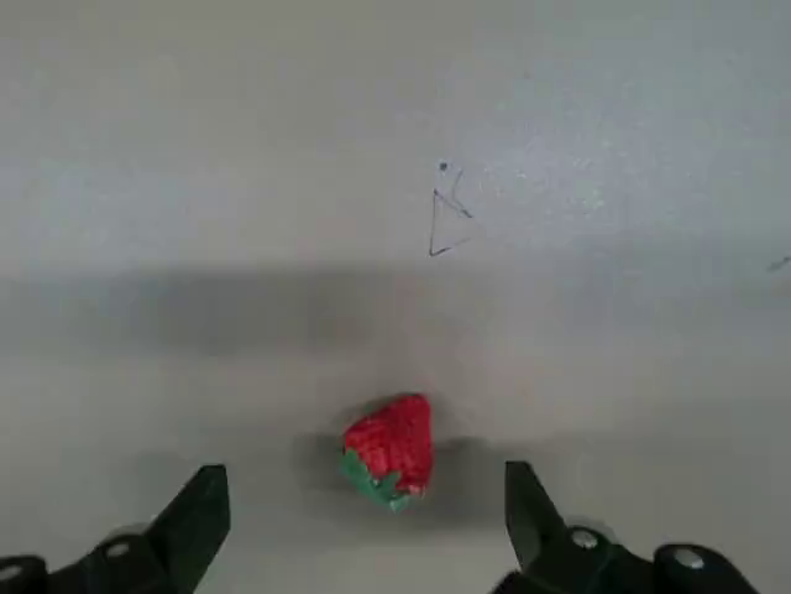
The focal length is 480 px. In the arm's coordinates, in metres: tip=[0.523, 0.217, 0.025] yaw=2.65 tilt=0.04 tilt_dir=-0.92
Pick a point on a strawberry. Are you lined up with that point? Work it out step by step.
Strawberry: at (389, 452)
Spot straight below the gripper: (370, 466)
Gap right in the picture ≈ 0.007 m
Gap up in the picture ≈ 0.006 m
Picture right, in the arm's axes = (cos(yaw), sin(yaw)) = (cos(2.65), sin(2.65)) = (-0.882, 0.472)
Picture up, in the arm's axes = (-sin(yaw), cos(yaw)) = (-0.472, -0.882)
Move = gap right · picture right + gap up · picture up = 0.007 · (-0.882, 0.472) + 0.006 · (-0.472, -0.882) = (-0.009, -0.002) m
Target = tip + move = (0.523, 0.217) + (-0.009, -0.002) = (0.514, 0.215) m
Distance to move = √((-0.009)² + (-0.002)²) = 0.009 m
Lined up (within 0.02 m)? 0.009 < 0.02, so yes
